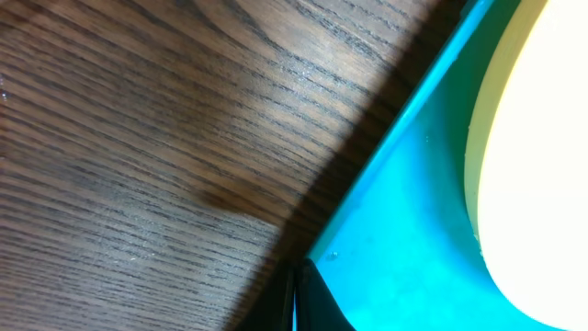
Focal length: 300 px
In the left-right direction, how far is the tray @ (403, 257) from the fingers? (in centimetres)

right by 4 centimetres

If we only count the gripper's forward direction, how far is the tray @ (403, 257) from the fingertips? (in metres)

0.02 metres

